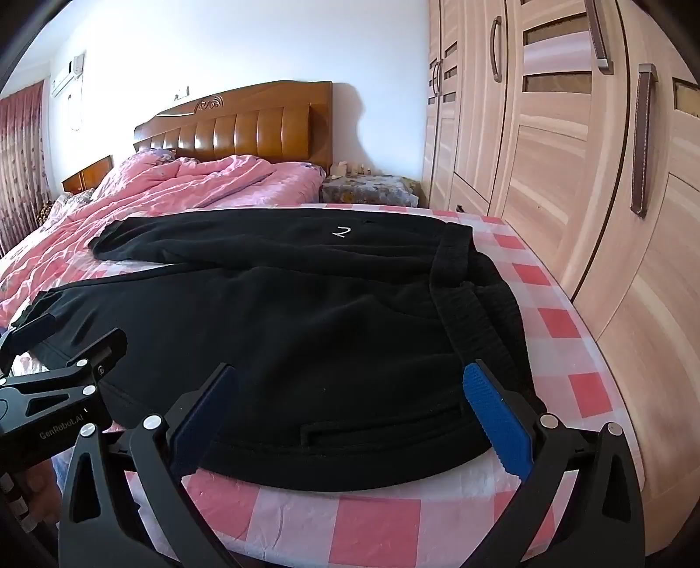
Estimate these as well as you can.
Operator: ok so the spot at pixel [322, 197] and the spot at pixel [357, 407], which one is further away from the camera in this shot
Robot: the spot at pixel [322, 197]
Operator: Measure how far the spot at pixel [357, 407] and the spot at pixel [525, 307] are from each other. Roughly is fine.
Robot: around 0.25 m
Operator: closer to camera: the spot at pixel [511, 270] or the spot at pixel [492, 246]?
Robot: the spot at pixel [511, 270]
Operator: Can you tell me which is farther away, the spot at pixel [398, 157] or the spot at pixel [525, 307]?
Robot: the spot at pixel [398, 157]
Operator: camera to the spot at pixel [368, 165] distance pls
Roughly is fine.
Robot: around 1.69 m
